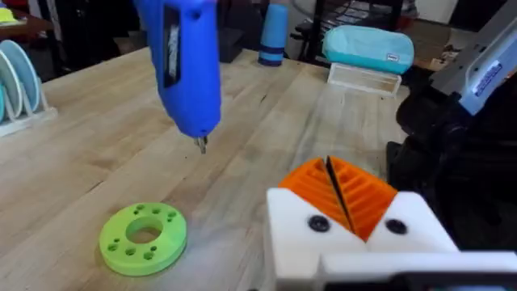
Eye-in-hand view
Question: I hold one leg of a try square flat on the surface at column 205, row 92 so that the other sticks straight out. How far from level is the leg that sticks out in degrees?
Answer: 3

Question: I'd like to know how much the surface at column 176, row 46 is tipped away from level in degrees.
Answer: 81

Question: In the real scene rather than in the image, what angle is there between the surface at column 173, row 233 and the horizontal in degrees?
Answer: 7

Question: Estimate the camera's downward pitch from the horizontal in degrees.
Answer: 33

